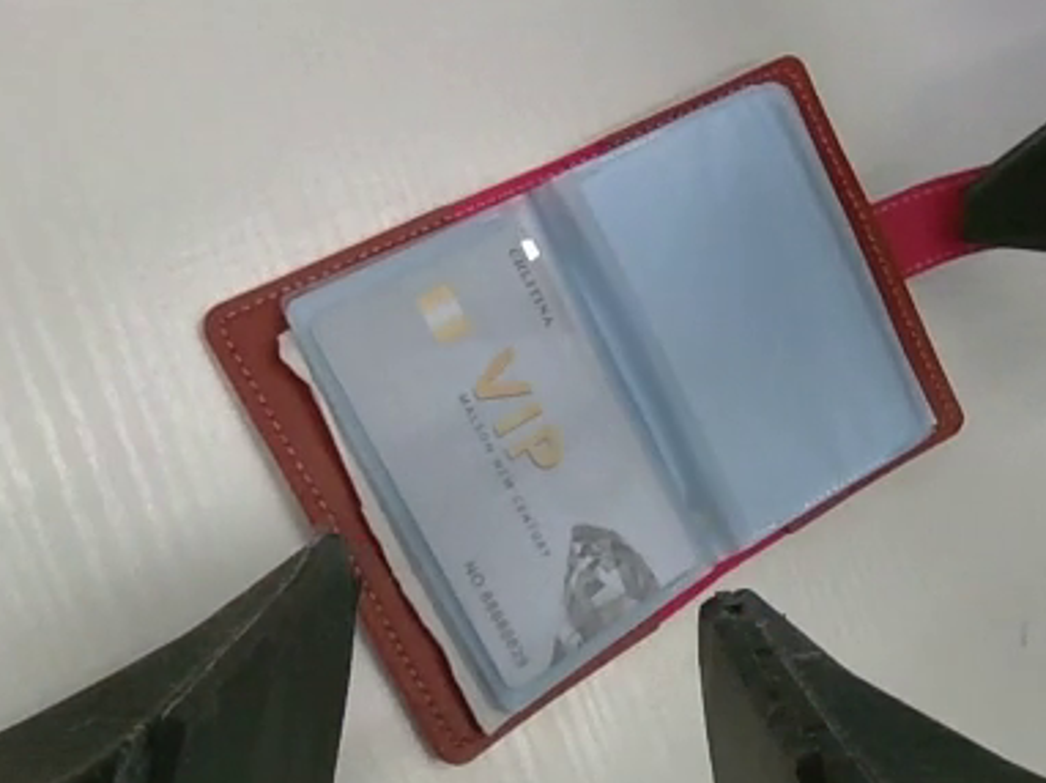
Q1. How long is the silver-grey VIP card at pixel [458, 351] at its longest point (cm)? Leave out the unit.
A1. 9.3

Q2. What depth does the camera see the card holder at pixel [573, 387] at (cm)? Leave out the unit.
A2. 23.3

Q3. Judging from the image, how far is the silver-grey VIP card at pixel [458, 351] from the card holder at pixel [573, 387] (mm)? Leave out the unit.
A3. 27

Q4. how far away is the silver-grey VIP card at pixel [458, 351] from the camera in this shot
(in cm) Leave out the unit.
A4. 22.4

